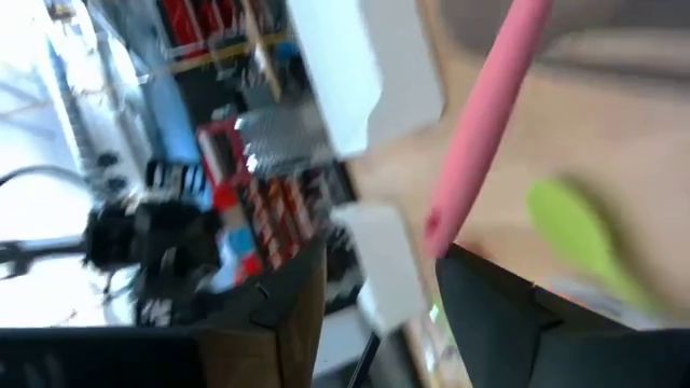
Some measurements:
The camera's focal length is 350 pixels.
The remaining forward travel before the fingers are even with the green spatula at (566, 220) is 0.097m.
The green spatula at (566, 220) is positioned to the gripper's right.
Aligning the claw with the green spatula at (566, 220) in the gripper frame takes 0.123m right and 0.031m down.
